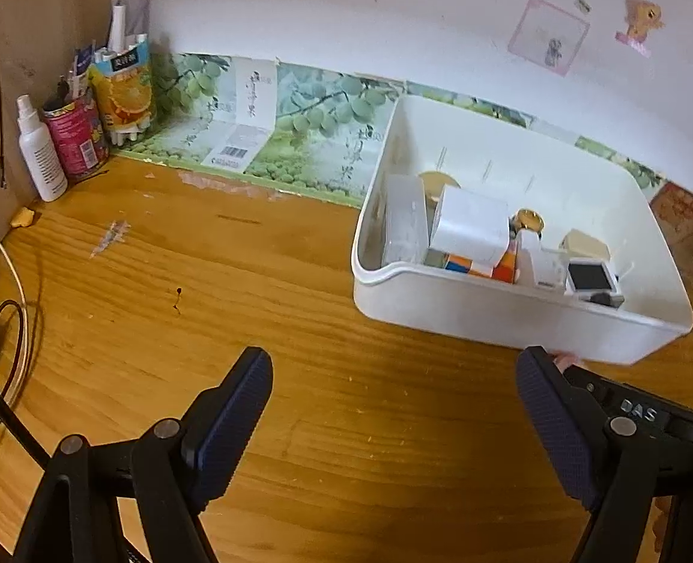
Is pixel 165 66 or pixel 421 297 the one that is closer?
pixel 421 297

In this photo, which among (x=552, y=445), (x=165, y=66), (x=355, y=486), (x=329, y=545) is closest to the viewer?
(x=552, y=445)

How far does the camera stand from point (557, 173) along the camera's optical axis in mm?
387

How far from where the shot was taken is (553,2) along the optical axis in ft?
0.792

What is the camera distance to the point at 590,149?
0.353 m

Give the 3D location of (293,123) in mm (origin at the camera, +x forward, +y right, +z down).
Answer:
(434, -71, -198)

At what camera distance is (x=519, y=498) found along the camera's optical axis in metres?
0.218

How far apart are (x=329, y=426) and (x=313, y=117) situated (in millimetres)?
351

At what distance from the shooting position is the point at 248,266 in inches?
12.63

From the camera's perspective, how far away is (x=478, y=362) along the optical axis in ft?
0.939

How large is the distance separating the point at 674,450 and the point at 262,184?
399 mm

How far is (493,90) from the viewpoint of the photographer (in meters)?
0.341

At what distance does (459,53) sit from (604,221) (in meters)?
0.287

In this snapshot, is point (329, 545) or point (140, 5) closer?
point (329, 545)

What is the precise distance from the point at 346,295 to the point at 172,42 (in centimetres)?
39.4

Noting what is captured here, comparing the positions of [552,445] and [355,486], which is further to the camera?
[355,486]

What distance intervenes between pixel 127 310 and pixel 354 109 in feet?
1.069

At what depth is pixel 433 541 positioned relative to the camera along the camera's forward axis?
201 millimetres

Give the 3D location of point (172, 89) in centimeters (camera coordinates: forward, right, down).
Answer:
(42.4, -25.2, -25.8)

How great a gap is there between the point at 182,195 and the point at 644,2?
0.537 metres

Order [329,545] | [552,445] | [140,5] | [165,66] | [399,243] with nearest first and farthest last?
[552,445] < [329,545] < [399,243] < [140,5] < [165,66]

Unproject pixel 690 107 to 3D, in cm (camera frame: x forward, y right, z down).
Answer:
(25.7, 40.7, -20.3)

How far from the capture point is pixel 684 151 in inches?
11.82
